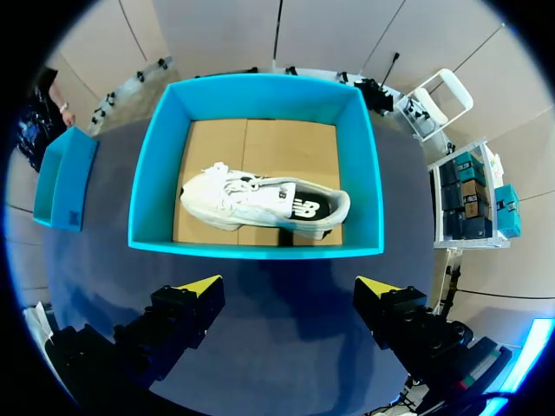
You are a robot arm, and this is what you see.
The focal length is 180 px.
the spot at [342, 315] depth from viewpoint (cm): 35
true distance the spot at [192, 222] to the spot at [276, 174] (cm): 20
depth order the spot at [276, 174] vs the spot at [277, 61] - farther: spot at [277, 61]
